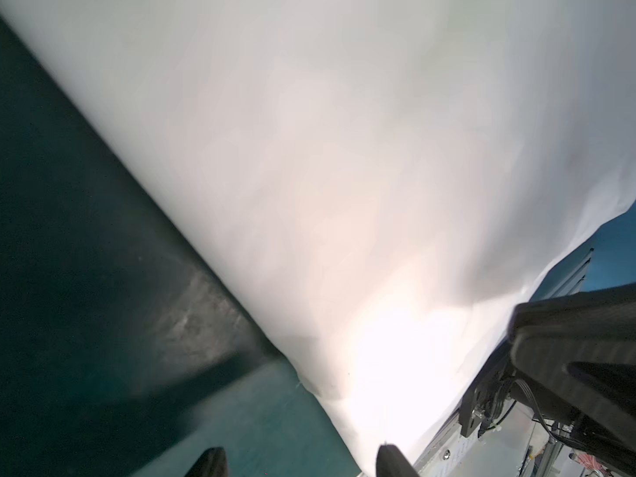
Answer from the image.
Which way must you shift to be aligned with the white folded raincoat at (343, 181): left or right?
=> Right
how far is the white folded raincoat at (343, 181) in front of gripper along the direction its pointing
Report lengths in mm.
=> Around 19 mm
